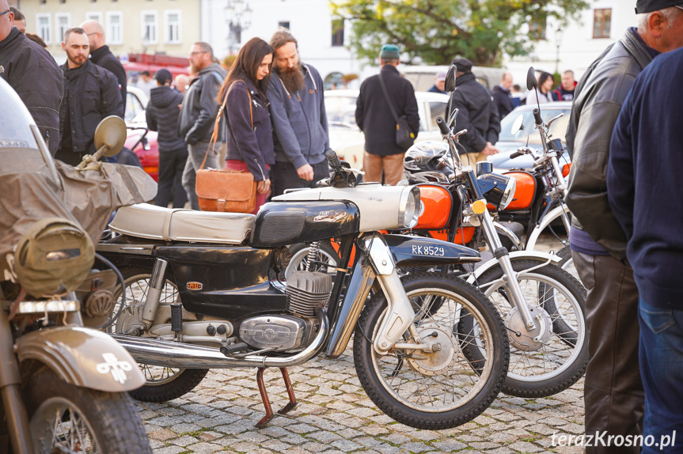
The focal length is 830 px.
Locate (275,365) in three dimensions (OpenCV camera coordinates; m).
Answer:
(-0.30, 0.63, 3.79)

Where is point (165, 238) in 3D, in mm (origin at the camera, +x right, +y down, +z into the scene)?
(-858, 56, 4035)

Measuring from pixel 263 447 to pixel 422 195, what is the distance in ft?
5.77

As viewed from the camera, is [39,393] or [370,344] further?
[370,344]

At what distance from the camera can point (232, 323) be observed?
3990 mm

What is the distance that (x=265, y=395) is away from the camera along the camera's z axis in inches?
158

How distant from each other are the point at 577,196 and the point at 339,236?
1318mm

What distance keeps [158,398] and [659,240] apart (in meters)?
2.86

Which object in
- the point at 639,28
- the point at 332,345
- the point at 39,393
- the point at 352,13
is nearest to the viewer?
the point at 39,393

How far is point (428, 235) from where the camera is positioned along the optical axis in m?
4.91

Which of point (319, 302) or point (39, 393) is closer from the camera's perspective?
point (39, 393)

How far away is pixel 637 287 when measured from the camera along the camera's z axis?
271cm

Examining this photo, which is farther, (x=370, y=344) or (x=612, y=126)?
(x=370, y=344)

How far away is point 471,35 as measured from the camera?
35.1 m

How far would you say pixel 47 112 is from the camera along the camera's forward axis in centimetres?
492

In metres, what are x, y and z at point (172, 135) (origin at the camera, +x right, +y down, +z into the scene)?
(-2.01, -1.08, 9.80)

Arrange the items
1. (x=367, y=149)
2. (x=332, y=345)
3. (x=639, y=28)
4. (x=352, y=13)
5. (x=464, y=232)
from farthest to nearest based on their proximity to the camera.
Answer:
(x=352, y=13) → (x=367, y=149) → (x=464, y=232) → (x=332, y=345) → (x=639, y=28)

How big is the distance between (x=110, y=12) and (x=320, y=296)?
55113 millimetres

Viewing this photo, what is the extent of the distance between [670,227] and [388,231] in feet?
6.31

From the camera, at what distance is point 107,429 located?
2283mm

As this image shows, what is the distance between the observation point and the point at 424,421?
12.6 ft

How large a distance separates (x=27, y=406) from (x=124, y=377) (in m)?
0.35

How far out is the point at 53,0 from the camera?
183 feet
